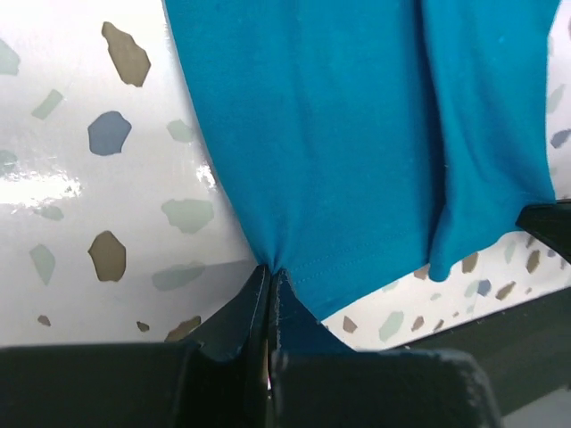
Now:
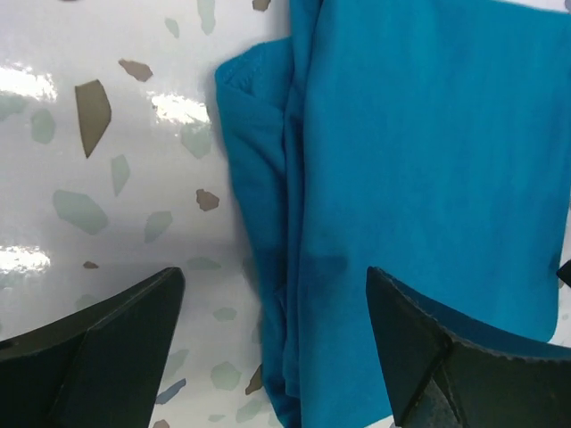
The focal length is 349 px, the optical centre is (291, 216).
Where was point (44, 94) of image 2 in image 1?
out of view
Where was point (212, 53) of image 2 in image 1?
out of view
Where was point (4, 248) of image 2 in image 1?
out of view
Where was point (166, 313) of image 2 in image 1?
on the gripper
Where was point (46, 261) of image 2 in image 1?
out of view
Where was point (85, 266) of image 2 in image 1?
out of view
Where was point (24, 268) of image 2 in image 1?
out of view
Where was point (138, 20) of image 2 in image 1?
out of view
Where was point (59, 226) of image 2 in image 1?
out of view
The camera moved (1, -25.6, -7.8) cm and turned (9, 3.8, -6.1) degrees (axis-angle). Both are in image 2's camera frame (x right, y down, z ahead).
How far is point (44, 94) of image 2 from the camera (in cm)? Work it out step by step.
Same point in image 1: out of view, so can't triangulate
Estimated depth: about 11.7 cm
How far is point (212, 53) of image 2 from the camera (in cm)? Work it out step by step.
Same point in image 1: out of view, so can't triangulate
Estimated depth: about 13.7 cm
